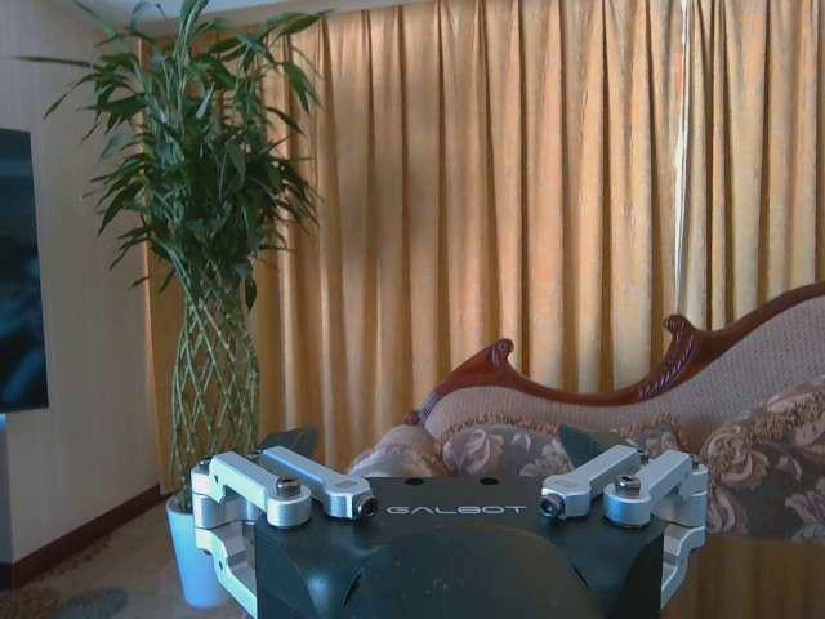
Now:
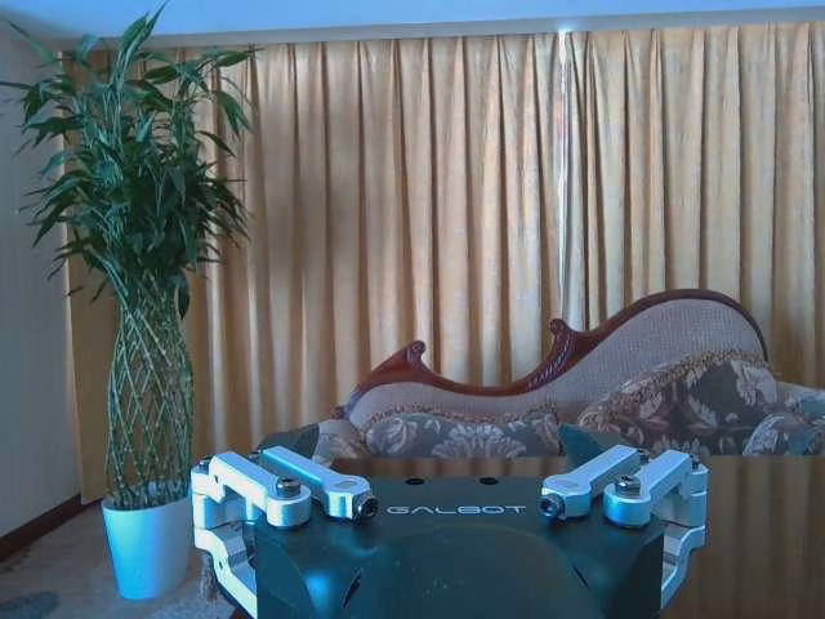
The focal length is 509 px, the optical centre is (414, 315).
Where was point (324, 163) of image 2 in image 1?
[400, 140]
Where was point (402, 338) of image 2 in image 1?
[487, 335]
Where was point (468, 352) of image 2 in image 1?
[562, 353]
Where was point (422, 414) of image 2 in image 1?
[508, 426]
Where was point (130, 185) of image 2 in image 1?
[189, 165]
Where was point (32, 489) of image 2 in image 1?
[113, 479]
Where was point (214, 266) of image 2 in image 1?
[286, 255]
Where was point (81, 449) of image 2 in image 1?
[160, 440]
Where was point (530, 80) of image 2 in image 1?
[641, 29]
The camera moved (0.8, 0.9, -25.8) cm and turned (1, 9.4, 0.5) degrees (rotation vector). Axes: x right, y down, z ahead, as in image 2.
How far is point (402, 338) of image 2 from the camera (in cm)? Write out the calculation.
Match in image 1: (487, 335)
Lens distortion: small
Corrected for the turn = (487, 335) rotated by (-1, -9.4, -0.5) degrees = (403, 343)
Shift in y = 343 - 338 = 5 px, too small to triangulate
Depth by eye ~ 254.2 cm
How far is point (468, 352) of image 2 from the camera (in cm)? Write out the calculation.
Match in image 1: (562, 353)
Lens distortion: small
Corrected for the turn = (562, 353) rotated by (-1, -9.4, -0.5) degrees = (475, 360)
Shift in y = 360 - 352 = 8 px, too small to triangulate
Depth by eye ~ 252.8 cm
